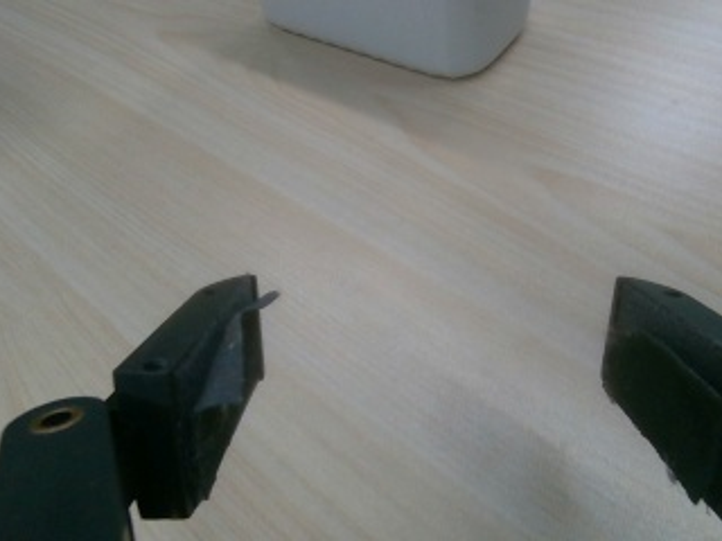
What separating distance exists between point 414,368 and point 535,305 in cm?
4.6

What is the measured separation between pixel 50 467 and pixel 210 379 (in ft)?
0.081

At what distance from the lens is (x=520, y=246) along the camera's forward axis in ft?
0.575

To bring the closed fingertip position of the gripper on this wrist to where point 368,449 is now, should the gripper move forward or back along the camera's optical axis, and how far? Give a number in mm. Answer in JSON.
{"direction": "forward", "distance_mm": 34}

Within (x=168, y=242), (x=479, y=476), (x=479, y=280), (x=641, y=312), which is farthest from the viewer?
(x=168, y=242)

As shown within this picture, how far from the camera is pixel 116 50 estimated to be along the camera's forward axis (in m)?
0.296

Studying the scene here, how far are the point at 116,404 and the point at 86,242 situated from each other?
168 mm

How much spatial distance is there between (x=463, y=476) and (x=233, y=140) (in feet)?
0.582

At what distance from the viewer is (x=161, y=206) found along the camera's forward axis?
0.713ft

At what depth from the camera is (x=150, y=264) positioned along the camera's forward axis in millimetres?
200

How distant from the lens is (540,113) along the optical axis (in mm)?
211

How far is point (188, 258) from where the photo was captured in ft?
0.652

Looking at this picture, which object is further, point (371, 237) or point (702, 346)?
point (371, 237)

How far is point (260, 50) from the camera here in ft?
0.893

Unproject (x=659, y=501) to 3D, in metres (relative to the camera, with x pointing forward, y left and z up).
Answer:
(0.125, -0.079, -0.061)

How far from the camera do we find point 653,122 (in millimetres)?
197

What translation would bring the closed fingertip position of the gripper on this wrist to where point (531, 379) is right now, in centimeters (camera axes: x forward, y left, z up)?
(3.7, -3.8, -2.7)

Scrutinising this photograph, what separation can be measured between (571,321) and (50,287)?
0.198 m

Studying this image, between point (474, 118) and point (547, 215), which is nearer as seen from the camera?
point (547, 215)

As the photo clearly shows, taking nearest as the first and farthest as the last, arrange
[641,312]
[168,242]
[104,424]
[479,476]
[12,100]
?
[104,424] < [641,312] < [479,476] < [168,242] < [12,100]

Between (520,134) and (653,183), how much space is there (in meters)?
0.056

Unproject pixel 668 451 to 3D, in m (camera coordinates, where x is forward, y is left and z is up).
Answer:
(0.077, -0.050, -0.030)

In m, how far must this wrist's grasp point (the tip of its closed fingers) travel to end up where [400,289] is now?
0.062

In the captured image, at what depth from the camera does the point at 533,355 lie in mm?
153

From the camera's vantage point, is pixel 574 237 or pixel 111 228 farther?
pixel 111 228

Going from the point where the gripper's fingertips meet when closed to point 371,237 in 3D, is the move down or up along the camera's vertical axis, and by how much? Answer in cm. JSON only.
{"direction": "up", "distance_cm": 1.9}

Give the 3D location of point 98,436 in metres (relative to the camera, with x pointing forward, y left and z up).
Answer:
(0.061, 0.032, -0.020)
